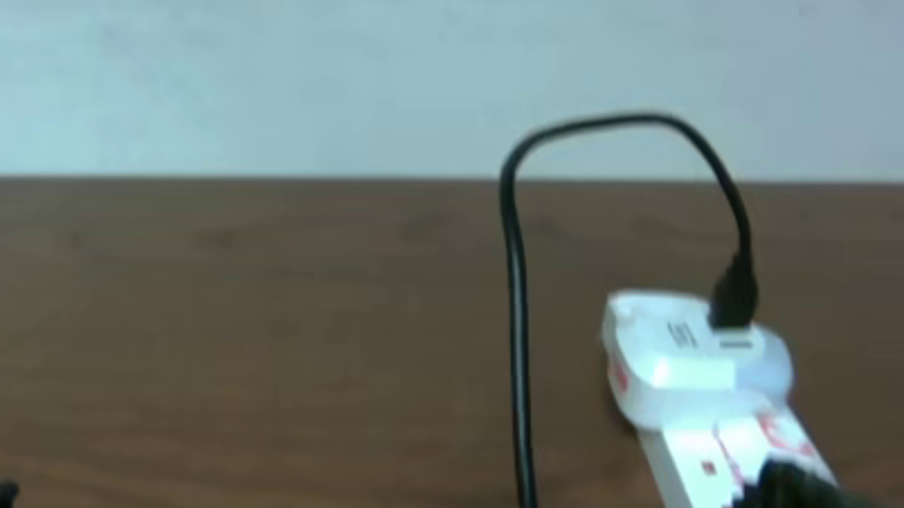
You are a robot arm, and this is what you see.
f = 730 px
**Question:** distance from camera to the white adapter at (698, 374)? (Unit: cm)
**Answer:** It's roughly 29.6 cm from the lens.

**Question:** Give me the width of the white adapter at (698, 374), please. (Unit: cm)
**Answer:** It's about 7.2 cm across.

